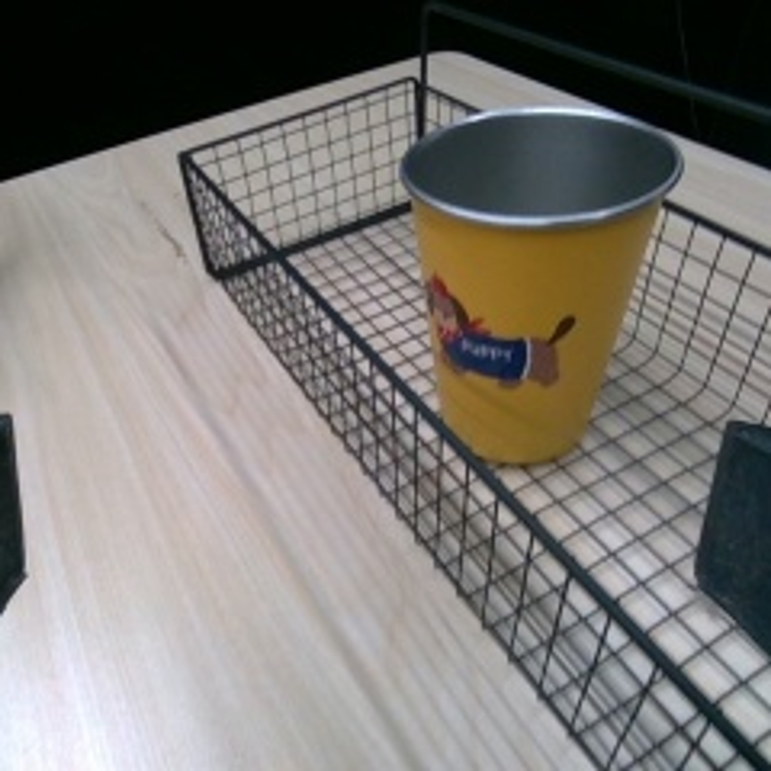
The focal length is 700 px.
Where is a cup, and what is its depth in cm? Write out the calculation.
Position in the image: (531, 271)
Edges: (415, 236), (622, 314)
Apparent span = √((622 − 415)² + (314 − 236)²) = 221 px
Physical span ≈ 7.1 cm
Distance = focal length × physical span / apparent span = 700 × 7.1 / 221 = 22.5 cm
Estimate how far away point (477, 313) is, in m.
0.225
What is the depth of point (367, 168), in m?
0.486
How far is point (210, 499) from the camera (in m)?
0.286
